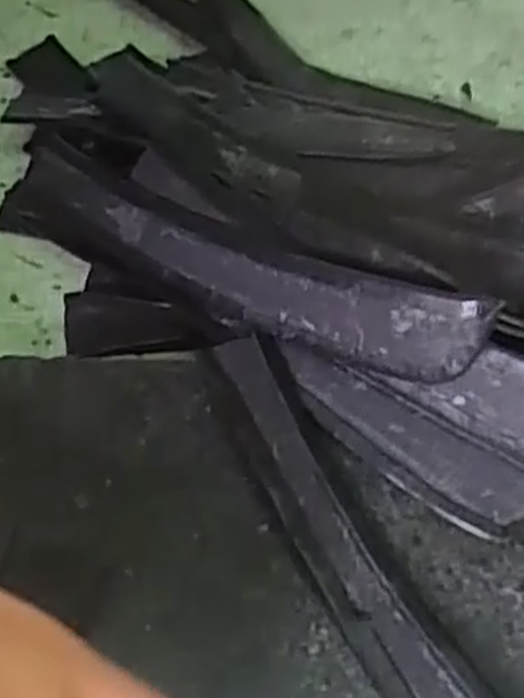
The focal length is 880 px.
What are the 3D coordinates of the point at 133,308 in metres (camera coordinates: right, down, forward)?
(-0.041, -0.013, 0.280)

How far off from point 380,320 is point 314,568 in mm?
66

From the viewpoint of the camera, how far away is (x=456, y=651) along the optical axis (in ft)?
0.700

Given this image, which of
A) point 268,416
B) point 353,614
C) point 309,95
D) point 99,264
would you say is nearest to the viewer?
point 353,614

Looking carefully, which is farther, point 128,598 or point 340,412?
point 340,412

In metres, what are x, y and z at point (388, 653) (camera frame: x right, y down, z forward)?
(0.030, 0.072, 0.211)

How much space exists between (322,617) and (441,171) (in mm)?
154

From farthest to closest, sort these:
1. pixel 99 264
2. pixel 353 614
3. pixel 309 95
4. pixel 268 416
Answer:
pixel 309 95 > pixel 99 264 > pixel 268 416 > pixel 353 614

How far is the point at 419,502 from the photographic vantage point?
234 mm

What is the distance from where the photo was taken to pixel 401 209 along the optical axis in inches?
11.09

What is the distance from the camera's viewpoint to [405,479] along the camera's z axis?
23.6 cm

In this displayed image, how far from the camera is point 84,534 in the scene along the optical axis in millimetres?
223

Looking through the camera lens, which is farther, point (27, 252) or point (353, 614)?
point (27, 252)

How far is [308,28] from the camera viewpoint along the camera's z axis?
36.6 centimetres

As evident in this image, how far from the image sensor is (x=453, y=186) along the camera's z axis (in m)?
0.289

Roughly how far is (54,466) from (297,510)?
0.216 feet

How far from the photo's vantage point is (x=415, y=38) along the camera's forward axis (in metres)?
0.369

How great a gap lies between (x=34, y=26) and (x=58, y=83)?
0.045 m

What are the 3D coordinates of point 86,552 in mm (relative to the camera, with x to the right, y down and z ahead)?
(-45, 52, 221)

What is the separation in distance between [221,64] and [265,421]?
170 millimetres

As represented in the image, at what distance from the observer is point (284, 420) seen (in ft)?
0.777

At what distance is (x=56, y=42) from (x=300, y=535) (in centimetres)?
23.3
